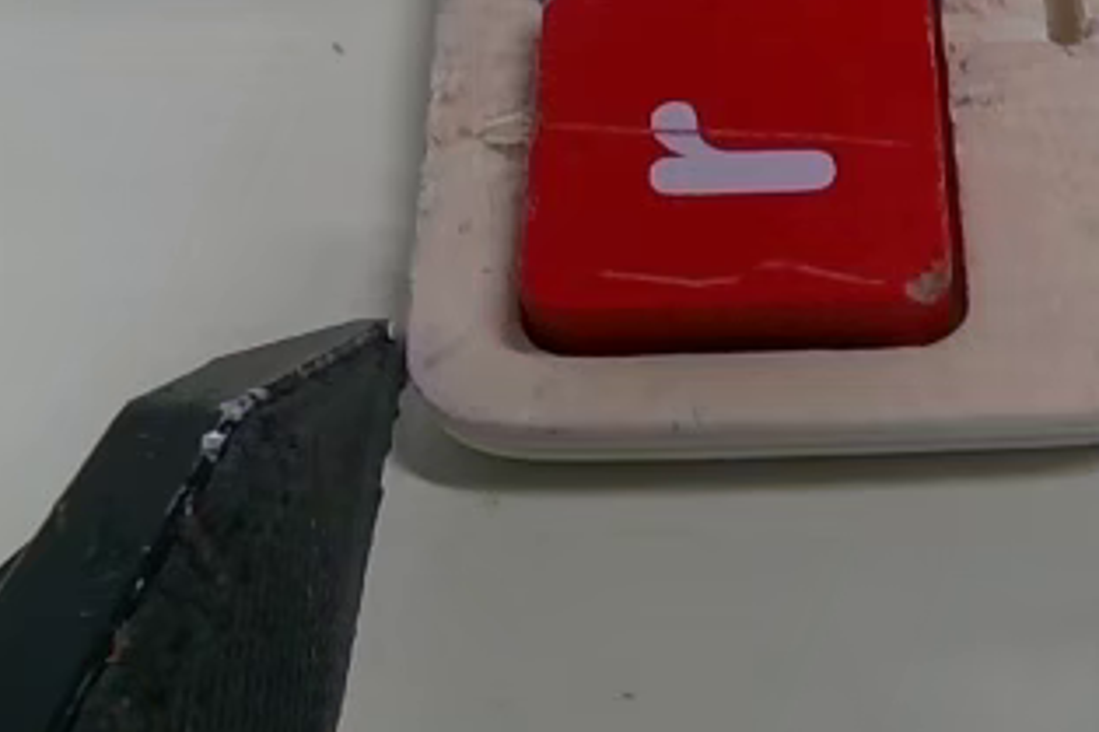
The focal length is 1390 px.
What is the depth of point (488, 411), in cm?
9.4
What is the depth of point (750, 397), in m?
0.094
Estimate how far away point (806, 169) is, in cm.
9.6
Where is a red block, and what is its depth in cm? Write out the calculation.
Position in the image: (740, 187)
Opposite edges: (529, 162), (945, 151)
Span in pixels = sqrt((945 - 529)^2 + (162 - 151)^2) = 416 px
True span ≈ 2.9 cm
Distance = focal length * true span / span in pixels = 1390 * 2.9 / 416 = 9.7 cm
